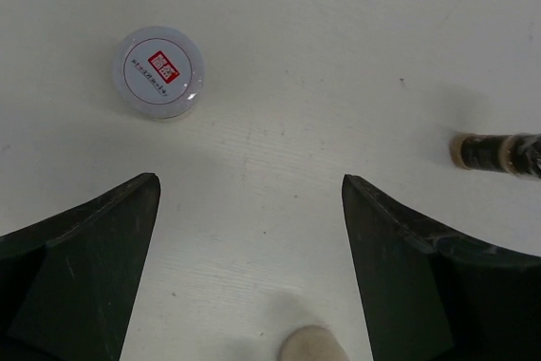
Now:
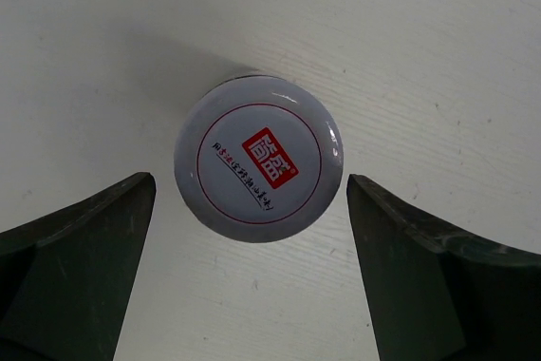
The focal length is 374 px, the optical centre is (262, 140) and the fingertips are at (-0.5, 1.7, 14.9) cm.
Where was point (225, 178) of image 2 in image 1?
[140, 79]
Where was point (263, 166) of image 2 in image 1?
[160, 71]
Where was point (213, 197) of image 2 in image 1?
[134, 91]
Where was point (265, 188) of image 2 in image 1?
[162, 83]
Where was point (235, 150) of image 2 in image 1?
[144, 63]
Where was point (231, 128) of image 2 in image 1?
[140, 51]
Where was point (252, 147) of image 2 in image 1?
[153, 61]
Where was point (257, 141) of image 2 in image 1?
[155, 57]
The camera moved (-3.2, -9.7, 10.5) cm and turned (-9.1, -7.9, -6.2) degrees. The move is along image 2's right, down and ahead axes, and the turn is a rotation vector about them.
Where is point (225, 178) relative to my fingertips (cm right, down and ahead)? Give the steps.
Same point in image 1: (140, 79)
Lens distortion: small
With the camera's turn undone = (140, 79) rotated by (9.1, 7.9, 6.2) degrees = (202, 9)
Shift in y = 9 - 178 = -169 px
Pixels from centre = 9 - 140 = -131 px
Depth = (focal length * move down - pixels from centre * move ahead) / shift = (374 * (-9.7) - (-131) * 10.5) / (-169) = (-3627.8 - (-1375.5)) / (-169) = -2252.3 / (-169) = 13.3 cm
Right of the camera = (x - centre x) * depth / focal length = (225 - 262) * 13.3 / 374 = -1.3 cm
Down from the camera = (y - centre y) * depth / focal length = (178 - 140) * 13.3 / 374 = 1.4 cm
From the fingertips = (right, down, depth) - fingertips = (-1.3, 1.4, 13.3) - (-0.5, 1.7, 14.9) = (-0.8, -0.3, -1.6) cm
Would closing now pinch that exact spot? maybe
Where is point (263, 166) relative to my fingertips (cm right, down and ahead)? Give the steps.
Same point in image 1: (160, 71)
Lens distortion: small
With the camera's turn undone = (160, 71) rotated by (9.1, 7.9, 6.2) degrees = (222, 2)
Shift in y = 2 - 166 = -164 px
Pixels from centre = 2 - 140 = -138 px
Depth = (focal length * move down - pixels from centre * move ahead) / shift = (374 * (-9.7) - (-138) * 10.5) / (-164) = (-3627.8 - (-1449)) / (-164) = -2178.8 / (-164) = 13.3 cm
Right of the camera = (x - centre x) * depth / focal length = (263 - 262) * 13.3 / 374 = 0.0 cm
Down from the camera = (y - centre y) * depth / focal length = (166 - 140) * 13.3 / 374 = 0.9 cm
From the fingertips = (right, down, depth) - fingertips = (0.0, 0.9, 13.3) - (-0.5, 1.7, 14.9) = (0.5, -0.8, -1.6) cm
Would closing now pinch that exact spot? maybe
